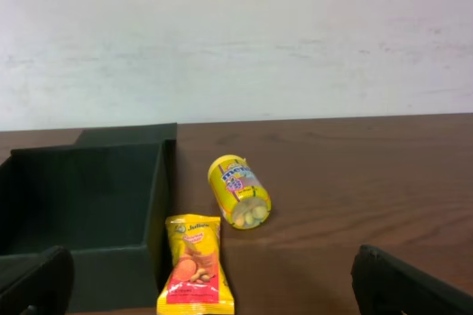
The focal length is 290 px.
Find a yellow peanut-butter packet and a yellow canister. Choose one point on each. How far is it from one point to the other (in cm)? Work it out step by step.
Yellow peanut-butter packet: pixel (196, 294), depth ~ 24.9 cm
Yellow canister: pixel (244, 201), depth ~ 31.3 cm
Gap in the image plane ~ 8.6 cm
Depth gap = 31.3 - 24.9 = 6.4 cm
Total distance = sqrt(gap in the image plane**2 + depth gap**2) = sqrt(8.6**2 + 6.4**2) = 10.7 cm
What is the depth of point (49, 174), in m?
0.384
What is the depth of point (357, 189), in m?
0.394
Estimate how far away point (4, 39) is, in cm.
55.0
